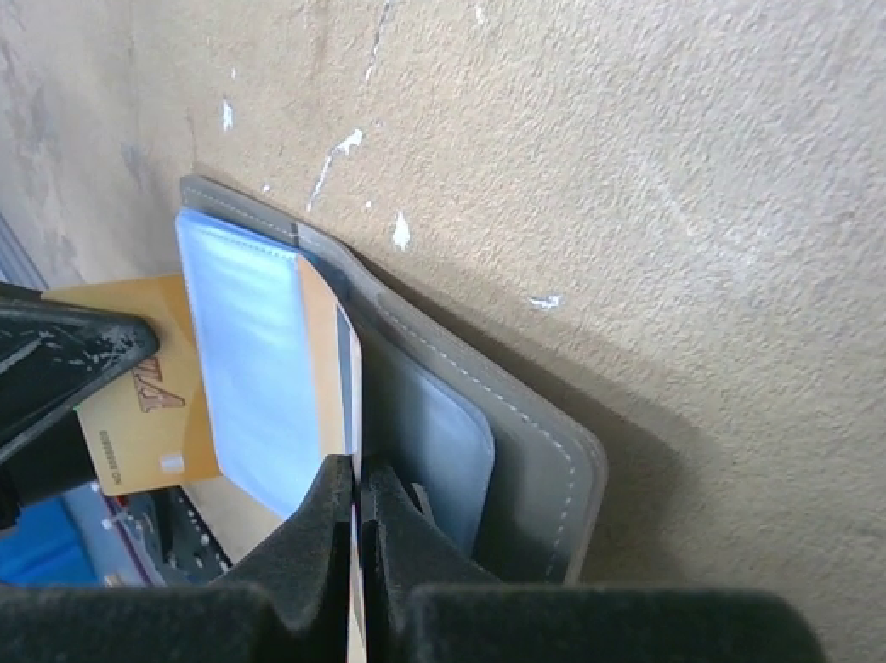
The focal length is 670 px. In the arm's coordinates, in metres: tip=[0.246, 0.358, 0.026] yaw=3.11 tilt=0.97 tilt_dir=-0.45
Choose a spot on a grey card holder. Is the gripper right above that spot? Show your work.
Grey card holder: pixel (546, 483)
Spot straight below the gripper: (412, 440)
Offset right in the image ≈ 0.042 m
Offset up in the image ≈ 0.018 m (as if seen from straight overhead; perspective puts the point's pixel below the landing spot)
Image right, in the arm's axes = (cos(yaw), sin(yaw)) = (cos(3.11), sin(3.11)) = (-1.000, 0.032)
Image up, in the arm's axes = (-sin(yaw), cos(yaw)) = (-0.032, -1.000)
Move = offset right × image right + offset up × image up = 0.042 × (-1.000, 0.032) + 0.018 × (-0.032, -1.000) = (-0.043, -0.017) m
New position = tip + move = (0.246, 0.358) + (-0.043, -0.017) = (0.203, 0.341) m
Length of the move = √((-0.043)² + (-0.017)²) = 0.046 m
Lined up (within 0.02 m)? 0.046 ≥ 0.02, so no
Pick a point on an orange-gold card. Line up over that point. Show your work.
Orange-gold card: pixel (145, 420)
Spot straight below the gripper: (412, 440)
Offset right in the image ≈ -0.107 m
Offset up in the image ≈ -0.038 m (as if seen from straight overhead; perspective puts the point's pixel above the landing spot)
Image right, in the arm's axes = (cos(yaw), sin(yaw)) = (cos(3.11), sin(3.11)) = (-1.000, 0.032)
Image up, in the arm's axes = (-sin(yaw), cos(yaw)) = (-0.032, -1.000)
Move = offset right × image right + offset up × image up = -0.107 × (-1.000, 0.032) + (-0.038) × (-0.032, -1.000) = (0.108, 0.035) m
New position = tip + move = (0.246, 0.358) + (0.108, 0.035) = (0.354, 0.393) m
Length of the move = √(0.108² + 0.035²) = 0.114 m
Lined up already (within 0.02 m)? 0.114 ≥ 0.02, so no
